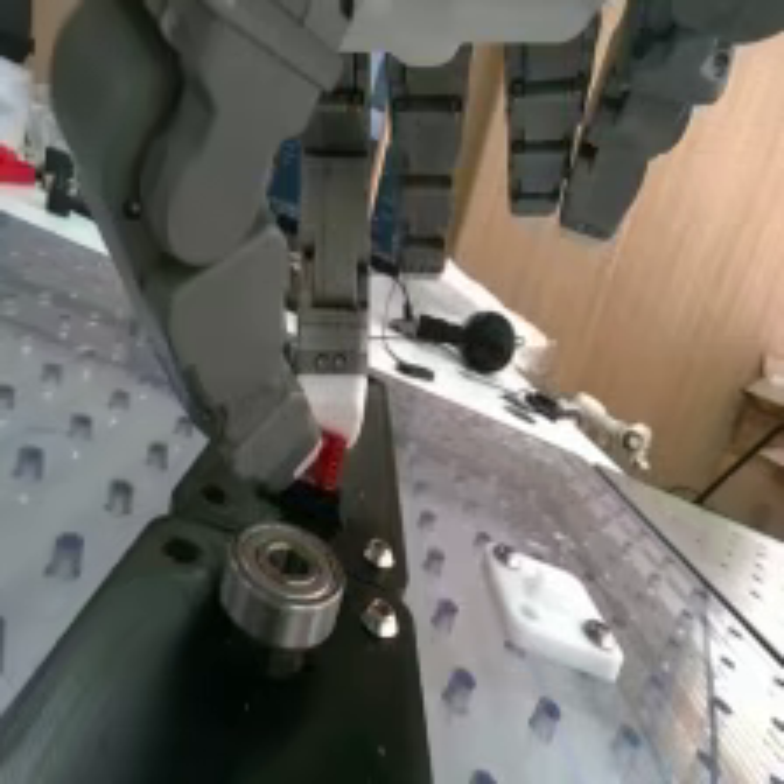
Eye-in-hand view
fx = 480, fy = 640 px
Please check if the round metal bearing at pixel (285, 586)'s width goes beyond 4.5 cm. No
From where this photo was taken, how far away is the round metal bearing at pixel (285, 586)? Approximately 9.0 cm
